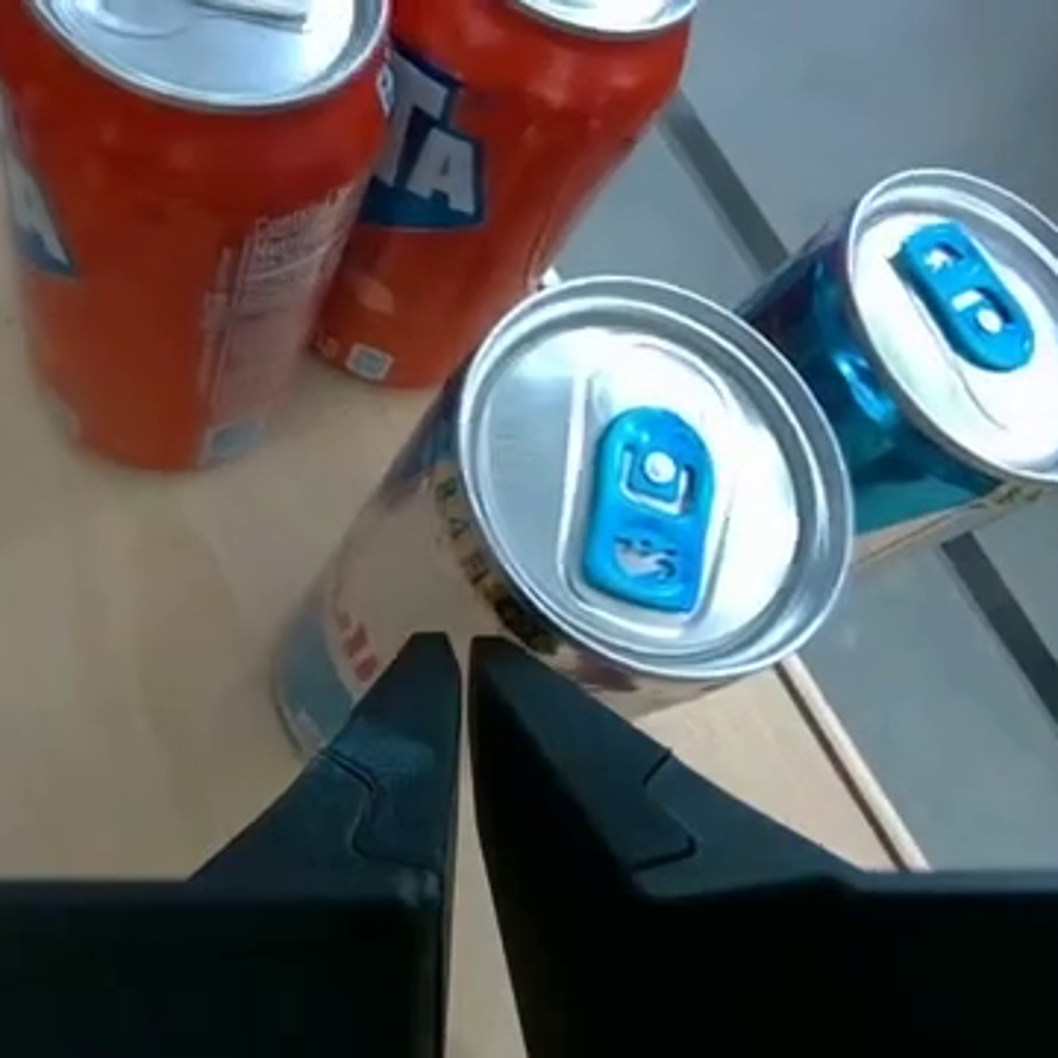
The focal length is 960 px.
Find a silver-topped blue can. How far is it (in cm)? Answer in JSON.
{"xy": [941, 318], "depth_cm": 13.5}
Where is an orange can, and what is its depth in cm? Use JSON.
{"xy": [192, 107], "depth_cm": 13.0}
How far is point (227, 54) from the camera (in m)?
0.134
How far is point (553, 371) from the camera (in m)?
0.113
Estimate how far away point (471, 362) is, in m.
0.109
